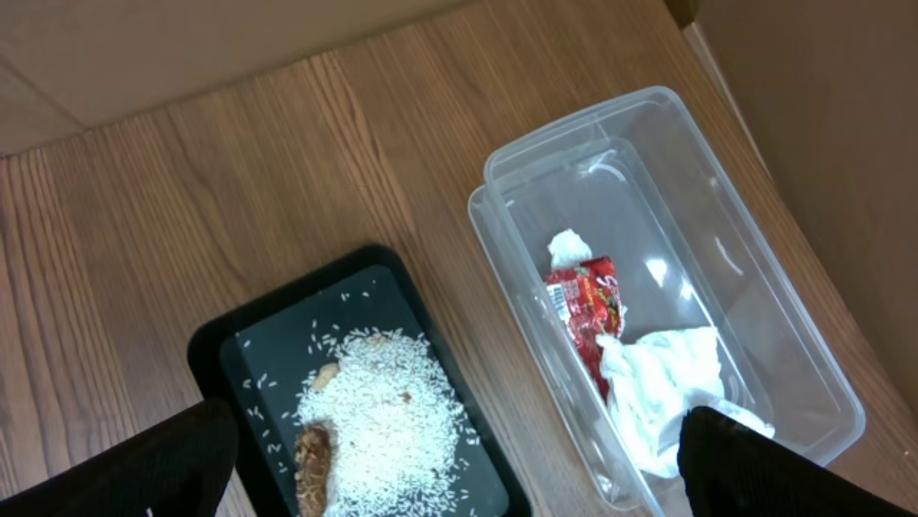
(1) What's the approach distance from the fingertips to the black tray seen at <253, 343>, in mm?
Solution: 256 mm
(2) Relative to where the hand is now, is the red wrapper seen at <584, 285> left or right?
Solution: Right
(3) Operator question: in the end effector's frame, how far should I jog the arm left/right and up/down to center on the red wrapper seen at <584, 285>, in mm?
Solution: Right: 108 mm, down: 127 mm
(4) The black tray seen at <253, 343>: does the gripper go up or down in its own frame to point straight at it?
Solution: Down
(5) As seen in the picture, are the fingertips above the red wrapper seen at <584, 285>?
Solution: No
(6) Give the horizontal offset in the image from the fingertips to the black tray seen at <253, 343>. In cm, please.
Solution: Left: 18 cm
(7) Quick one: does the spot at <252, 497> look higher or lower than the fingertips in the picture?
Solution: Lower
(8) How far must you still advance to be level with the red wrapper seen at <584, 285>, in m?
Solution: 0.29 m
